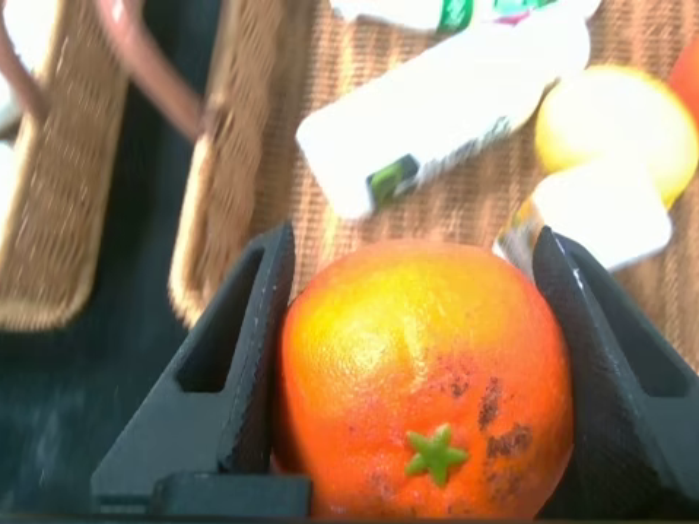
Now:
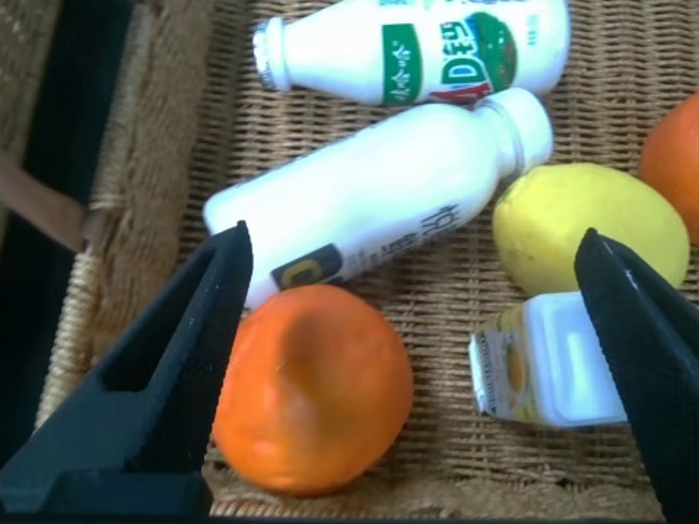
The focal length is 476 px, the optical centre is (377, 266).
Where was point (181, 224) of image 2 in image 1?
[262, 139]
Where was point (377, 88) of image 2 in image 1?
[434, 19]
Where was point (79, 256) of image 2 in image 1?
[198, 141]
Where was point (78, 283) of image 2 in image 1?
[196, 165]
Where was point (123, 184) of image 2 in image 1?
[228, 88]
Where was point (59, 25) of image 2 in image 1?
out of view
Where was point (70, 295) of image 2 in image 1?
[192, 174]
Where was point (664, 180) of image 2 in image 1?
[690, 96]
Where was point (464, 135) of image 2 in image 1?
[512, 52]
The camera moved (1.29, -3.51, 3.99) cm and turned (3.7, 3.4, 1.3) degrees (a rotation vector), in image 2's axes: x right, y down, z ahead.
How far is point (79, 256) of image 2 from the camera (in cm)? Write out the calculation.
Same point in image 1: (198, 141)
Lens distortion: small
Corrected for the turn = (198, 141) rotated by (-3.7, -3.4, -1.3) degrees = (165, 175)
Disparity in x = 165 − 79 = 86 px
Pixels from centre = 165 − 377 = -212 px
Depth = (focal length × move right − pixels from centre × move ahead) / disparity = (476 × 1.29 − (-212) × 3.99) / 86 = (614.04 − (-845.88)) / 86 = 1459.92 / 86 = 17.0 cm
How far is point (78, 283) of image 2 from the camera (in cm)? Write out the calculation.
Same point in image 1: (196, 165)
Lens distortion: small
Corrected for the turn = (196, 165) rotated by (-3.7, -3.4, -1.3) degrees = (163, 199)
Disparity in x = 163 − 78 = 85 px
Pixels from centre = 163 − 377 = -214 px
Depth = (focal length × move right − pixels from centre × move ahead) / disparity = (476 × 1.29 − (-214) × 3.99) / 85 = (614.04 − (-853.86)) / 85 = 1467.9 / 85 = 17.3 cm
